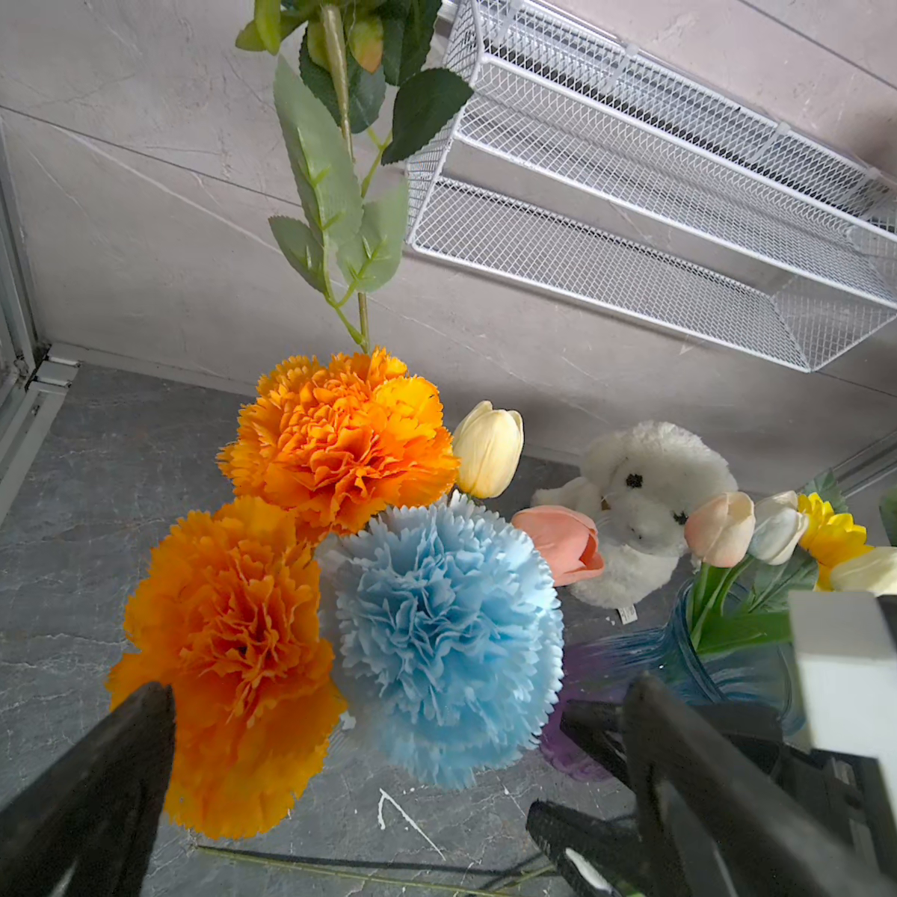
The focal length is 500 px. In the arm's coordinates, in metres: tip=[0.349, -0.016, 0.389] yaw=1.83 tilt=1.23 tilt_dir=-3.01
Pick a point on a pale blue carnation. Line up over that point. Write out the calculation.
Pale blue carnation: pixel (445, 646)
Where the gripper would land: (226, 867)
Error right in the picture ≈ 0.020 m
Error up in the picture ≈ 0.022 m
Picture right, in the arm's axes = (cos(yaw), sin(yaw)) = (cos(1.83), sin(1.83)) = (-0.256, 0.967)
Picture up, in the arm's axes = (-sin(yaw), cos(yaw)) = (-0.967, -0.256)
Move = error right * picture right + error up * picture up = 0.020 * (-0.256, 0.967) + 0.022 * (-0.967, -0.256) = (-0.026, 0.014) m
Target = tip + move = (0.349, -0.016) + (-0.026, 0.014) = (0.323, -0.002) m
Length of the move = sqrt((-0.026)^2 + 0.014^2) = 0.030 m
Lined up already (within 0.02 m)? 0.030 >= 0.02, so no
